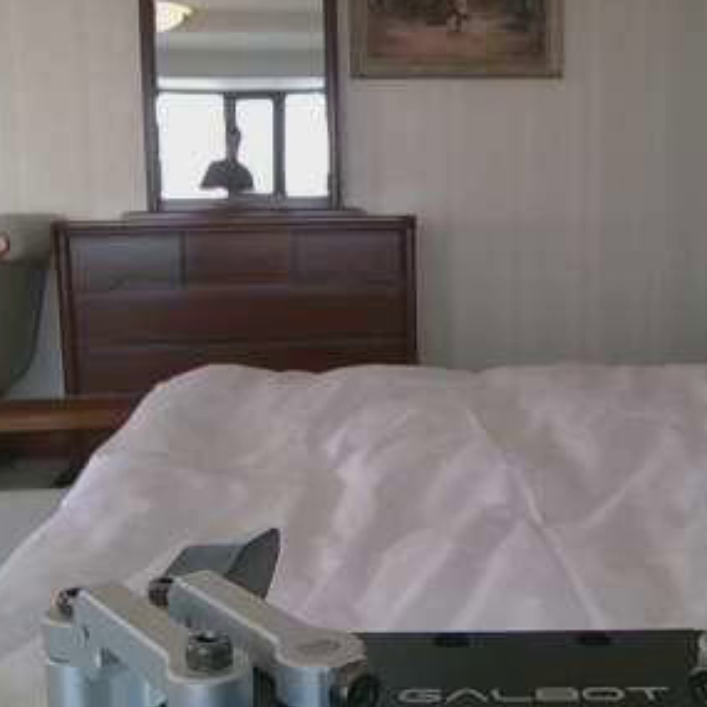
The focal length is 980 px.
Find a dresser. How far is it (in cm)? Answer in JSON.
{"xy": [167, 296], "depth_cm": 317.8}
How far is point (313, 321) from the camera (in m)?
3.248
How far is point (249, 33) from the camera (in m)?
3.553
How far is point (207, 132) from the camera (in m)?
3.580
